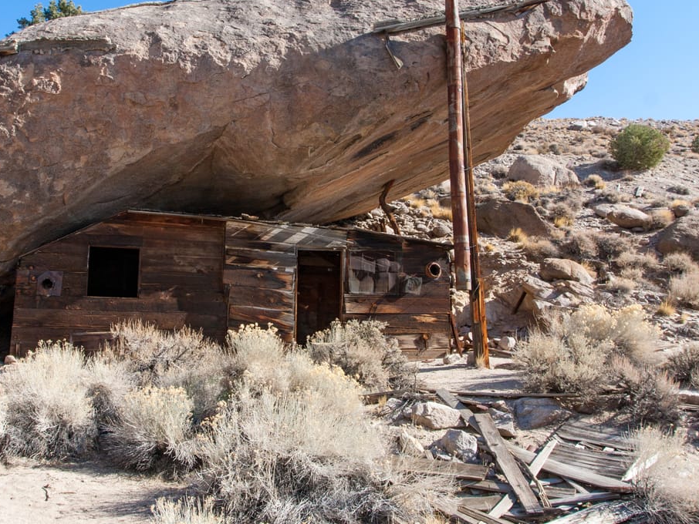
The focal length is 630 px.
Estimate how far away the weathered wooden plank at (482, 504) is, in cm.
498.8
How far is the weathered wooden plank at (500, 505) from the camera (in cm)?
493.4
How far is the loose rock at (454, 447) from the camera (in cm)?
583.6
